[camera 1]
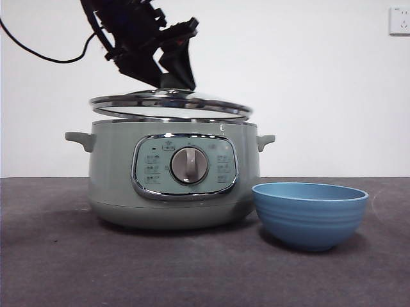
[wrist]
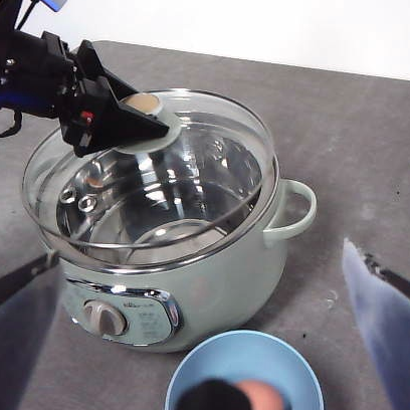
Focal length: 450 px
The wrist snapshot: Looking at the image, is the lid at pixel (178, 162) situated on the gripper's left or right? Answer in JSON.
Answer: {"answer": "left"}
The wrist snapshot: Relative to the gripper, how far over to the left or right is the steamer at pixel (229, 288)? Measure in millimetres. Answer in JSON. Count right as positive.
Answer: {"right_mm": 20}
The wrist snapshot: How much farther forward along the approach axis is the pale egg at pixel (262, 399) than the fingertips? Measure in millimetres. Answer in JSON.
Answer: {"answer_mm": 173}
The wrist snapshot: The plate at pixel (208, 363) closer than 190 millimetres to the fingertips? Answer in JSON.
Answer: {"answer": false}
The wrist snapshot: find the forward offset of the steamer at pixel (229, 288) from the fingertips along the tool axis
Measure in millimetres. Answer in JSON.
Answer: {"answer_mm": 211}
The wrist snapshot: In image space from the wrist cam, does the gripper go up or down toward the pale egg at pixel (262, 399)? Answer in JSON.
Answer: {"answer": "down"}
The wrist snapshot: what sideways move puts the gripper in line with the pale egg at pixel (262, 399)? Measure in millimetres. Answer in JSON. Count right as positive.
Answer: {"right_mm": 47}
